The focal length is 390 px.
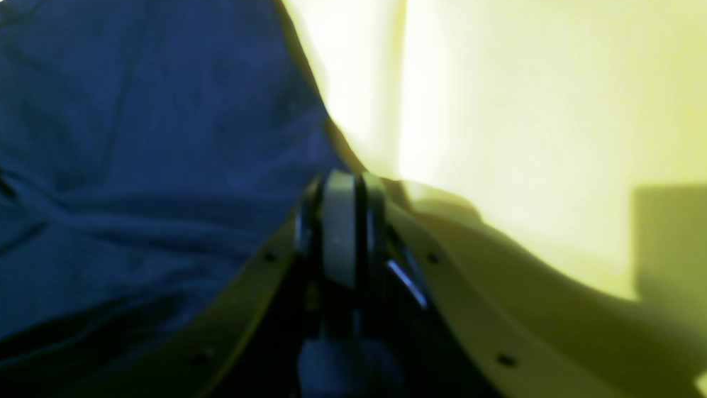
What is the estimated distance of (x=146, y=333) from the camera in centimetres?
15.3

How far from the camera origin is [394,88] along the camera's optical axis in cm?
13.0

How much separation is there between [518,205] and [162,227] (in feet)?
0.425

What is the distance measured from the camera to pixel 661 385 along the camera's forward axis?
0.305 feet

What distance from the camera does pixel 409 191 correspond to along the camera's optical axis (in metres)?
0.125

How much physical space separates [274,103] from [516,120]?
0.079 meters

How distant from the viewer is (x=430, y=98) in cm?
12.5

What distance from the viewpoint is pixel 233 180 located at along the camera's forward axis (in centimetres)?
14.3

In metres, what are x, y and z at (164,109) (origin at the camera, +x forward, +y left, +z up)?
(0.159, 0.077, 0.036)

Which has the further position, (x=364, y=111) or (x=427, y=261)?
(x=364, y=111)

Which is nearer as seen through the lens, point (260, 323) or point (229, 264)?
point (260, 323)

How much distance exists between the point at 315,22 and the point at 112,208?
0.113 metres

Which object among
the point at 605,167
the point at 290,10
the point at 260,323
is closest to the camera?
the point at 260,323

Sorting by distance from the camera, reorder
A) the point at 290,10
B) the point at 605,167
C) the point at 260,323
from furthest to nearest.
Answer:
the point at 290,10, the point at 605,167, the point at 260,323

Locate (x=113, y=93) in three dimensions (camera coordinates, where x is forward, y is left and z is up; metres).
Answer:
(0.172, 0.106, 0.047)

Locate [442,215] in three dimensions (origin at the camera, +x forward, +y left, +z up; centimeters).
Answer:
(12.1, -2.8, -0.5)

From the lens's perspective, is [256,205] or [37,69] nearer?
[256,205]

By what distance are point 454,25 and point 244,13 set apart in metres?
0.076

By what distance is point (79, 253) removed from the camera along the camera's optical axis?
6.63 inches

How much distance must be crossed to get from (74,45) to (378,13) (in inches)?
5.92

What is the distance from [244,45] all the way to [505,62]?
0.296ft

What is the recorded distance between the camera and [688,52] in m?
0.101

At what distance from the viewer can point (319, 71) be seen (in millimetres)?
140
